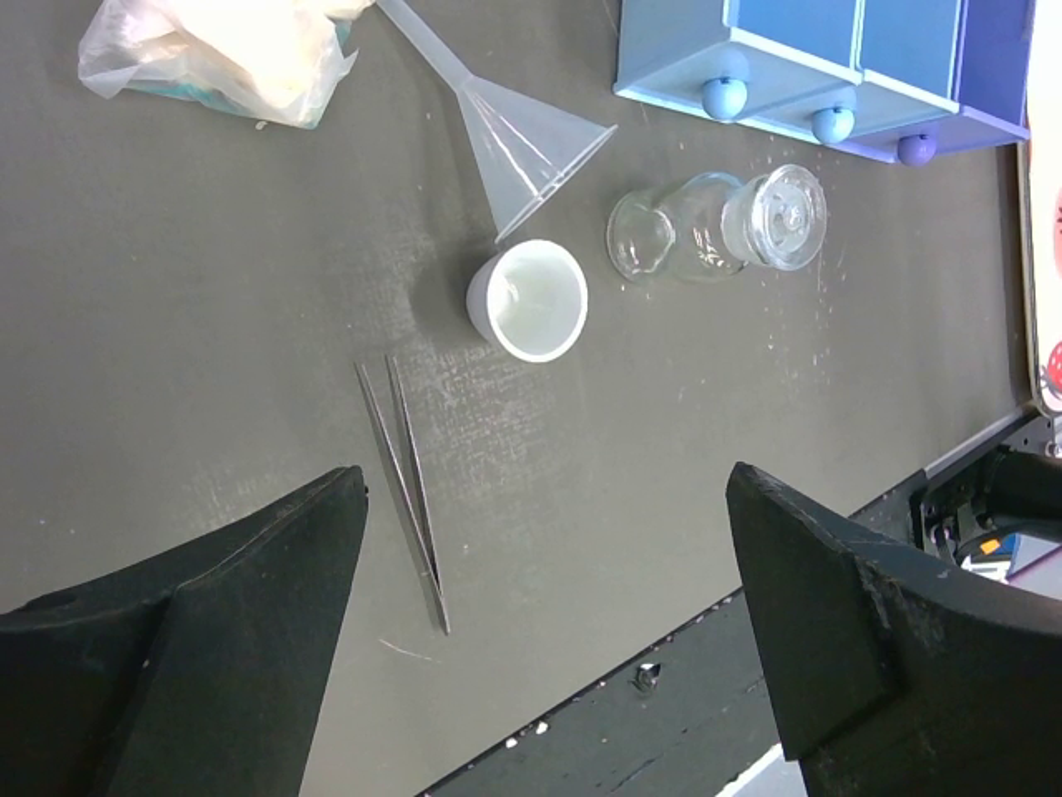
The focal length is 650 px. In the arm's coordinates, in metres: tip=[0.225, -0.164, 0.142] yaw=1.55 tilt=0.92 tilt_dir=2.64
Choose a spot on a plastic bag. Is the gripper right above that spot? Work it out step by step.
Plastic bag: pixel (259, 58)
Spot straight below the gripper: (380, 424)
Offset right in the picture ≈ -0.046 m
Offset up in the picture ≈ 0.117 m
Picture right, in the arm's axes = (cos(yaw), sin(yaw)) = (cos(1.55), sin(1.55)) = (0.021, 1.000)
Picture up, in the arm's axes = (-sin(yaw), cos(yaw)) = (-1.000, 0.021)
Move = offset right × picture right + offset up × picture up = -0.046 × (0.021, 1.000) + 0.117 × (-1.000, 0.021) = (-0.118, -0.044) m
Target = tip + move = (0.225, -0.164) + (-0.118, -0.044) = (0.107, -0.208) m
Length of the move = √((-0.118)² + (-0.044)²) = 0.126 m
Lined up (within 0.02 m)? 0.126 ≥ 0.02, so no
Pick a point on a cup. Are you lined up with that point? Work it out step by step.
Cup: pixel (528, 298)
Spot straight below the gripper: (380, 424)
Offset right in the picture ≈ 0.058 m
Offset up in the picture ≈ 0.050 m
Picture right, in the arm's axes = (cos(yaw), sin(yaw)) = (cos(1.55), sin(1.55)) = (0.021, 1.000)
Picture up, in the arm's axes = (-sin(yaw), cos(yaw)) = (-1.000, 0.021)
Move = offset right × picture right + offset up × picture up = 0.058 × (0.021, 1.000) + 0.050 × (-1.000, 0.021) = (-0.049, 0.059) m
Target = tip + move = (0.225, -0.164) + (-0.049, 0.059) = (0.176, -0.105) m
Length of the move = √((-0.049)² + 0.059²) = 0.077 m
Lined up (within 0.02 m)? 0.077 ≥ 0.02, so no
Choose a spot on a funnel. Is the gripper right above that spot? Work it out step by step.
Funnel: pixel (528, 145)
Spot straight below the gripper: (380, 424)
Offset right in the picture ≈ 0.044 m
Offset up in the picture ≈ 0.104 m
Picture right, in the arm's axes = (cos(yaw), sin(yaw)) = (cos(1.55), sin(1.55)) = (0.021, 1.000)
Picture up, in the arm's axes = (-sin(yaw), cos(yaw)) = (-1.000, 0.021)
Move = offset right × picture right + offset up × picture up = 0.044 × (0.021, 1.000) + 0.104 × (-1.000, 0.021) = (-0.103, 0.046) m
Target = tip + move = (0.225, -0.164) + (-0.103, 0.046) = (0.122, -0.118) m
Length of the move = √((-0.103)² + 0.046²) = 0.113 m
Lined up (within 0.02 m)? 0.113 ≥ 0.02, so no
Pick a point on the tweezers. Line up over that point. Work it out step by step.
Tweezers: pixel (418, 515)
Spot straight below the gripper: (380, 424)
Offset right in the picture ≈ 0.016 m
Offset up in the picture ≈ -0.041 m
Picture right, in the arm's axes = (cos(yaw), sin(yaw)) = (cos(1.55), sin(1.55)) = (0.021, 1.000)
Picture up, in the arm's axes = (-sin(yaw), cos(yaw)) = (-1.000, 0.021)
Move = offset right × picture right + offset up × picture up = 0.016 × (0.021, 1.000) + (-0.041) × (-1.000, 0.021) = (0.041, 0.015) m
Target = tip + move = (0.225, -0.164) + (0.041, 0.015) = (0.266, -0.149) m
Length of the move = √(0.041² + 0.015²) = 0.044 m
Lined up before moving (within 0.02 m)? 0.044 ≥ 0.02, so no
